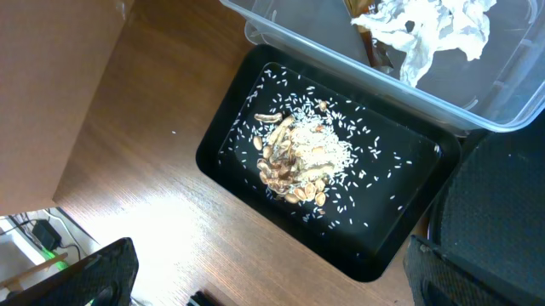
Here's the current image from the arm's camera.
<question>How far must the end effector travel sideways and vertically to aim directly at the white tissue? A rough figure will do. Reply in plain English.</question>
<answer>The horizontal and vertical correction to target the white tissue is 0.18 m to the right and 0.07 m up.</answer>
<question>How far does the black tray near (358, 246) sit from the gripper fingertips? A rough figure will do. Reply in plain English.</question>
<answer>The gap between the jaw tips and the black tray is about 0.28 m.</answer>
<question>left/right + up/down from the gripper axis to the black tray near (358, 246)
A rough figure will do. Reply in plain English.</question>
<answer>The sideways and vertical offset from the gripper's axis to the black tray near (358, 246) is 0.11 m to the right and 0.18 m down.</answer>
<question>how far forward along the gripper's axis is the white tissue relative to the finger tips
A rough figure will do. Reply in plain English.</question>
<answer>In the pointing direction, the distance still to close between the jaws and the white tissue is 0.24 m.</answer>
